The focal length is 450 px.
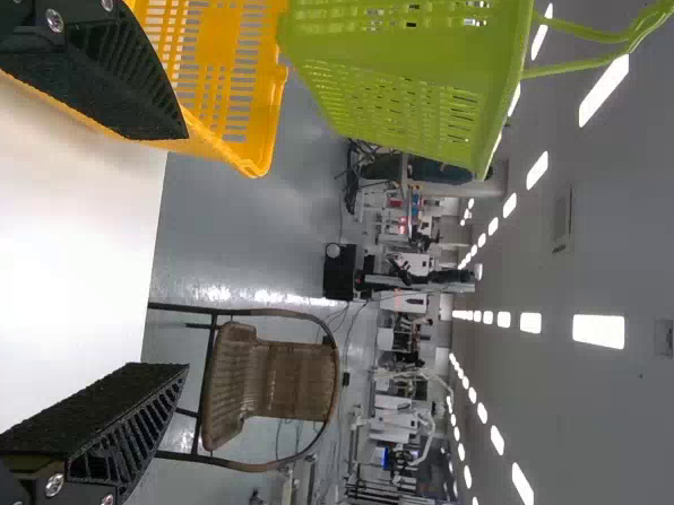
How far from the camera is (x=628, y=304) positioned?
3581 mm

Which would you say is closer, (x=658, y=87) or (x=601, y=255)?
(x=658, y=87)

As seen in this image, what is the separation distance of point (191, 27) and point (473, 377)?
8.869m

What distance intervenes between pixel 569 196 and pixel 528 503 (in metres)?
3.823

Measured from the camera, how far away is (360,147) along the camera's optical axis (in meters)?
5.558

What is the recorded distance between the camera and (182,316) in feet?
6.654

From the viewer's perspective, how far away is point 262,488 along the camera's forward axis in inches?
127.54

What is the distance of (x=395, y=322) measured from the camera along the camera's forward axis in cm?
814.3

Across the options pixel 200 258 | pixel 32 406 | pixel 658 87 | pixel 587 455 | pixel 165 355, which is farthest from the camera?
pixel 587 455

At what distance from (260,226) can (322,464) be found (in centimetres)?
361.0

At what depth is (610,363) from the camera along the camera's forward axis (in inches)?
150.07

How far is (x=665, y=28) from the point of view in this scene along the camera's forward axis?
130.79 inches

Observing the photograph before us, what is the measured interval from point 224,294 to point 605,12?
4739mm

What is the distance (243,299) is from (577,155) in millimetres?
4231

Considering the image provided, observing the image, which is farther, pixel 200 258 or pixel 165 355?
pixel 200 258

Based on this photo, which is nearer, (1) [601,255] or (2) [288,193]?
(2) [288,193]

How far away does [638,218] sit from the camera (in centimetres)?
351.8

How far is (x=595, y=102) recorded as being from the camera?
4.493 metres

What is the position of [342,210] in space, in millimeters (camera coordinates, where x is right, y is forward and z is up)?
(61, 5276, 497)

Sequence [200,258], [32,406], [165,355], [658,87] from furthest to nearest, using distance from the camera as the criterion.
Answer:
[658,87] → [200,258] → [165,355] → [32,406]

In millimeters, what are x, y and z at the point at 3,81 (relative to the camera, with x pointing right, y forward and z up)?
(-304, 407, 157)

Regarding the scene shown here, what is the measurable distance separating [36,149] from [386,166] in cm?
544.3

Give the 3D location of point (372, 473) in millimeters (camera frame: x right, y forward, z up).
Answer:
(616, 7690, -3844)
